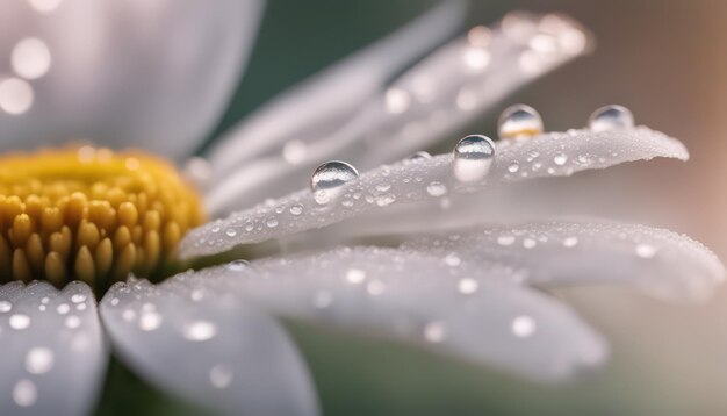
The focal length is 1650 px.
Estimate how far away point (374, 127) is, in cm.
9.1
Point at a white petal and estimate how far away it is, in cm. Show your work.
Position in the image: (434, 183)
Edges: (180, 245), (682, 144)
Size in pixels = √((682 - 180)² + (245 - 144)²) = 512 px
Actual size ≈ 2.1 cm
Depth = focal length · actual size / size in pixels = 1650 · 2.1 / 512 = 6.8 cm
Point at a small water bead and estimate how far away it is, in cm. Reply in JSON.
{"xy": [331, 179], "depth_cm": 7.0}
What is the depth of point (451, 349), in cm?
5.5
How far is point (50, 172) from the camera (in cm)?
8.7
